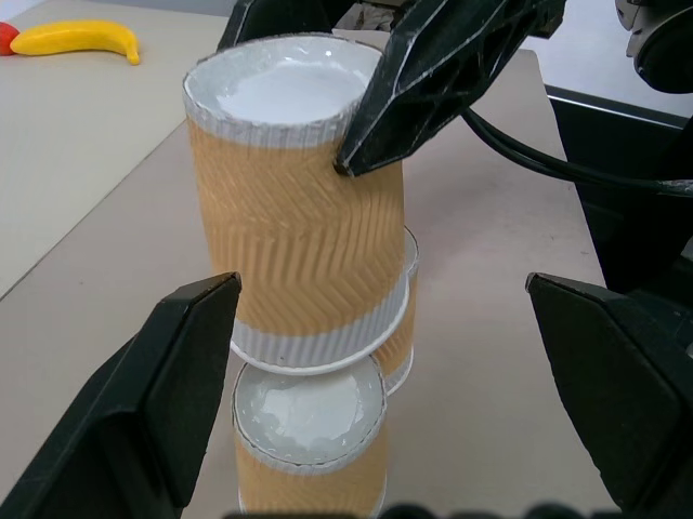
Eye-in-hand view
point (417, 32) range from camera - 8.6 cm
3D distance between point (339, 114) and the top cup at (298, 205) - 2.3 cm
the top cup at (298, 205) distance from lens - 10.1 cm
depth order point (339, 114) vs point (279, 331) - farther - point (279, 331)
